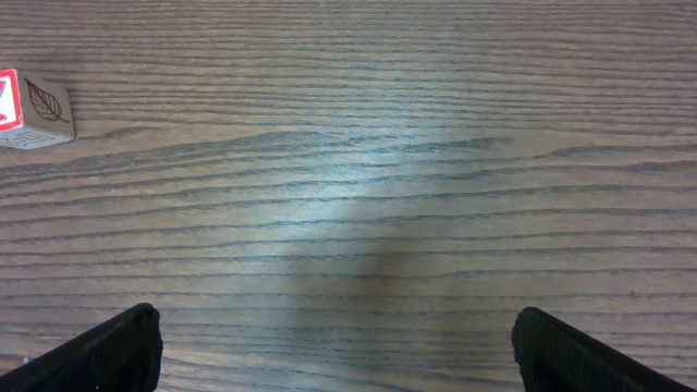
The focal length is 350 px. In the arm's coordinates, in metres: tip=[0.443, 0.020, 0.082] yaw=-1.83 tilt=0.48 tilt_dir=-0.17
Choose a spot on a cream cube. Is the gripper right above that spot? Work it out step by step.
Cream cube: pixel (37, 125)
Where the gripper would land: (353, 270)
Offset right in the picture ≈ -0.158 m
Offset up in the picture ≈ 0.071 m
Picture right, in the arm's axes = (cos(yaw), sin(yaw)) = (cos(-1.83), sin(-1.83)) = (-0.256, -0.967)
Picture up, in the arm's axes = (-sin(yaw), cos(yaw)) = (0.967, -0.256)
Move = offset right × picture right + offset up × picture up = -0.158 × (-0.256, -0.967) + 0.071 × (0.967, -0.256) = (0.109, 0.135) m
New position = tip + move = (0.443, 0.020) + (0.109, 0.135) = (0.552, 0.155) m
Length of the move = √(0.109² + 0.135²) = 0.174 m
Lined up (within 0.02 m)? 0.174 ≥ 0.02, so no
